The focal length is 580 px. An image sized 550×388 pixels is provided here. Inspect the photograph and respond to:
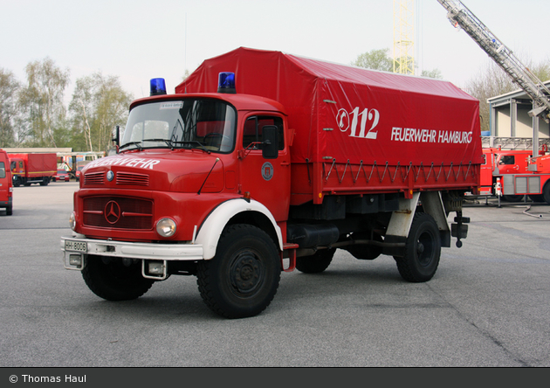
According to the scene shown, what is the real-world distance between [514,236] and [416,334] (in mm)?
10745

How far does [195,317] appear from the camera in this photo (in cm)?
655

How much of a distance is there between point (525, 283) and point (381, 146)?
2.96 m

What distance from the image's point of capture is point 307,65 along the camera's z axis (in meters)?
8.05

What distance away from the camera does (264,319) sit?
256 inches

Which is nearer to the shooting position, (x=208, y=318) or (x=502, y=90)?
(x=208, y=318)

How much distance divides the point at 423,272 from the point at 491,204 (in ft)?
66.0

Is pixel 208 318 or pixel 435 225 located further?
pixel 435 225

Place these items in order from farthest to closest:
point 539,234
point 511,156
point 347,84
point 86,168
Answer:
point 511,156
point 539,234
point 347,84
point 86,168

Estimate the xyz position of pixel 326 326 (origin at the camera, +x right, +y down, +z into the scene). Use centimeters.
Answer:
(54, 139, 614)

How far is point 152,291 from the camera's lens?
823 cm

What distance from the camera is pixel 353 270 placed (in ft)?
33.8

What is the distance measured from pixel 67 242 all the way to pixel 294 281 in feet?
12.2

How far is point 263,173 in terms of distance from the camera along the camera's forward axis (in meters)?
7.11

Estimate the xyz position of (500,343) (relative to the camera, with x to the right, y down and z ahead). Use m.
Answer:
(2.13, 1.41, 5.51)

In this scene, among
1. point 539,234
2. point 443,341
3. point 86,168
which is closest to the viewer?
point 443,341

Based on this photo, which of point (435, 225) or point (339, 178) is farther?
point (435, 225)

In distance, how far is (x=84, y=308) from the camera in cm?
700

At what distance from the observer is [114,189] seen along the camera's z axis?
6355 mm

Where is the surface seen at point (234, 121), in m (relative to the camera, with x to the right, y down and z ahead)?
(-0.48, -0.86, 6.87)

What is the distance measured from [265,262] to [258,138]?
152 cm

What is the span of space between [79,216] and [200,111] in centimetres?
186

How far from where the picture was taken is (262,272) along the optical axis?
6703mm
